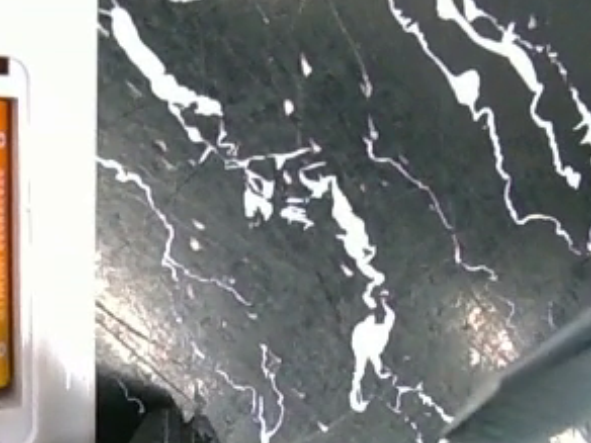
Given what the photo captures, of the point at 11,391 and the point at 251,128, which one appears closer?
the point at 11,391

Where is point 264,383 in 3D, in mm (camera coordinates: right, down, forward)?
(-6, 33, 158)

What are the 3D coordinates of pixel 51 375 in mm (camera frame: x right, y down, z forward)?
(-37, 23, 116)

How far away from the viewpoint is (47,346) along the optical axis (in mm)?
115

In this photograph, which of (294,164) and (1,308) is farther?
(294,164)

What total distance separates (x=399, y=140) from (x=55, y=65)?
0.260ft

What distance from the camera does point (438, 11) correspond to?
17.2cm

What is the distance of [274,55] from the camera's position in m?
0.153

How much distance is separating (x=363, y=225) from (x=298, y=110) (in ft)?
0.091

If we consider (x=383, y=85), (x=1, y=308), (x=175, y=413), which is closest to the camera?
(x=1, y=308)

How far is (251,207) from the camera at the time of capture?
0.502 ft

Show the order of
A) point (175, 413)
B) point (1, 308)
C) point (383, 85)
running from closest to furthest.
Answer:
point (1, 308) < point (175, 413) < point (383, 85)

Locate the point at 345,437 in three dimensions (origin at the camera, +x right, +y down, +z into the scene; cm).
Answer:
(1.1, 4.7, 16.9)

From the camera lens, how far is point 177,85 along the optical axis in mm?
143

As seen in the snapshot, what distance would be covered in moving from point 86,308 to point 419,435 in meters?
0.093

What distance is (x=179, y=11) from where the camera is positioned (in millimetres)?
143

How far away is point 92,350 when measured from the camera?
4.74 inches

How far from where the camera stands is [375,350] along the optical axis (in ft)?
0.562

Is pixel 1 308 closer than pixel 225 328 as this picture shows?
Yes

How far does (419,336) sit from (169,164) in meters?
0.070

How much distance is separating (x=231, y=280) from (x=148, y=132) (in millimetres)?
32

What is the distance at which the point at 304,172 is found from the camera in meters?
0.159
